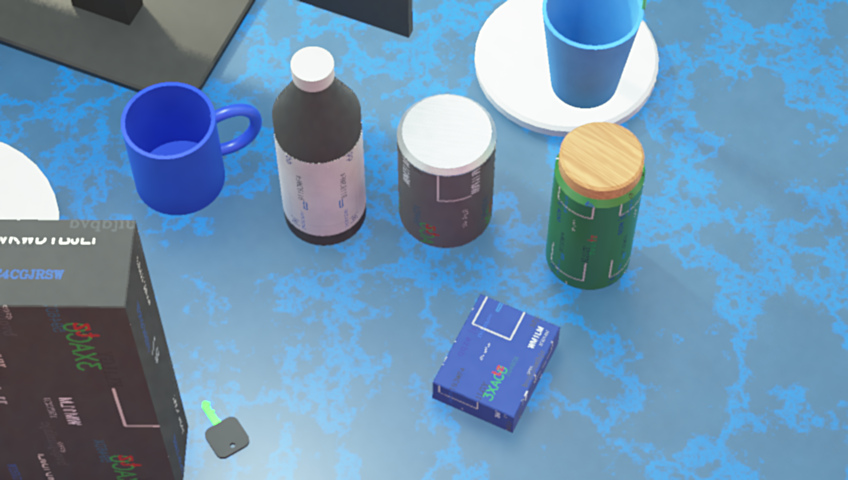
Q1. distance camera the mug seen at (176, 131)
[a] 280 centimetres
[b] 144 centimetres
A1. [b] 144 centimetres

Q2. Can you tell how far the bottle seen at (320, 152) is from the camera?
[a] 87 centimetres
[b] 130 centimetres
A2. [b] 130 centimetres

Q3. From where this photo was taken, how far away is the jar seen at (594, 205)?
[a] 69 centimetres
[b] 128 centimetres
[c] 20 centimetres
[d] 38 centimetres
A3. [b] 128 centimetres

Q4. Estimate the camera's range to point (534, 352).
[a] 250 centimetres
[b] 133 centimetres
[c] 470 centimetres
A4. [b] 133 centimetres

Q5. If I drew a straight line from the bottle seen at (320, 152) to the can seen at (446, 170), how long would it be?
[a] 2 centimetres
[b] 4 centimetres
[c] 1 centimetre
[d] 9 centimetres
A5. [d] 9 centimetres

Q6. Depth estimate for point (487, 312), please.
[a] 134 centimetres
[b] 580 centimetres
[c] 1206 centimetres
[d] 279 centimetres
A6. [a] 134 centimetres

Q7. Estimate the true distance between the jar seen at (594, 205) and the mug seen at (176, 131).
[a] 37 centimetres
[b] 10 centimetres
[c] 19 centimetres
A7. [a] 37 centimetres

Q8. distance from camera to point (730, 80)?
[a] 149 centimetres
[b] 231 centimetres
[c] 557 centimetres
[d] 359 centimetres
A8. [a] 149 centimetres

